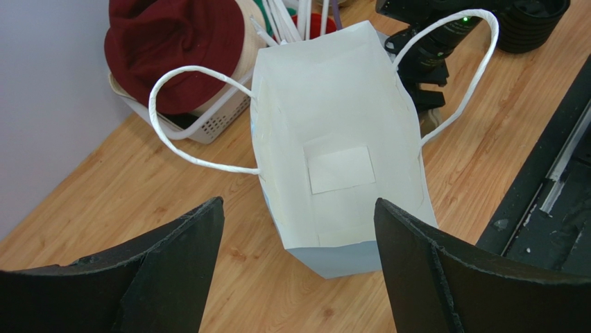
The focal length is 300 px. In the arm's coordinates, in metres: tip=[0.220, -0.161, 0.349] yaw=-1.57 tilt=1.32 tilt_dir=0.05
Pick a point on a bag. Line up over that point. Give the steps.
Bag: pixel (337, 142)
Spot straight below the gripper: (343, 274)
Offset right in the picture ≈ 0.002 m
Offset up in the picture ≈ 0.212 m
Picture right, in the arm's axes = (cos(yaw), sin(yaw)) = (cos(-1.57), sin(-1.57)) = (0.001, -1.000)
Picture up, in the arm's axes = (-sin(yaw), cos(yaw)) = (1.000, 0.001)
Move = offset right · picture right + offset up · picture up = 0.002 · (0.001, -1.000) + 0.212 · (1.000, 0.001) = (0.212, -0.002) m
Goal = tip + move = (0.220, -0.161) + (0.212, -0.002) = (0.432, -0.163) m
Distance to move = √(0.212² + (-0.002)²) = 0.212 m
Lined up to begin with (within 0.02 m)? 0.212 ≥ 0.02, so no
